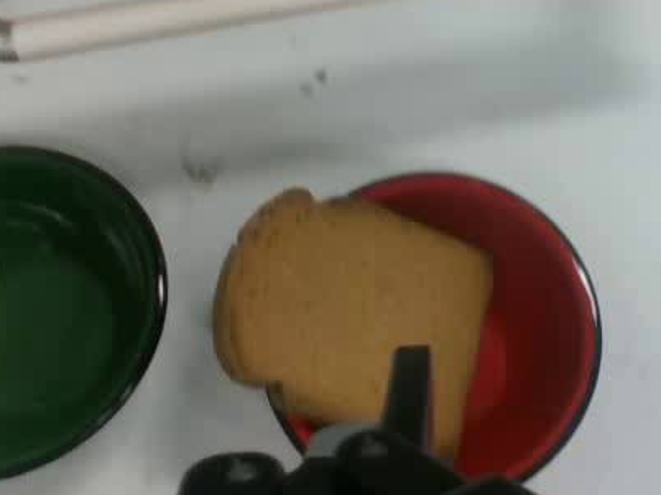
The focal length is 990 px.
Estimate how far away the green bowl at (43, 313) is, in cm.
47.4
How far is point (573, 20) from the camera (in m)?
0.597
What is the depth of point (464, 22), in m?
0.592
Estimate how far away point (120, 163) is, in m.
0.552
